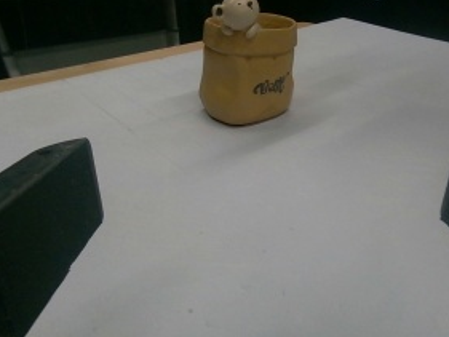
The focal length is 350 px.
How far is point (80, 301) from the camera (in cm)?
15.5
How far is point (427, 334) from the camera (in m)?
0.15
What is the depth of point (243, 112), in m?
0.29
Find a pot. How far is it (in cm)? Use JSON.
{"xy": [248, 75], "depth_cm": 27.1}
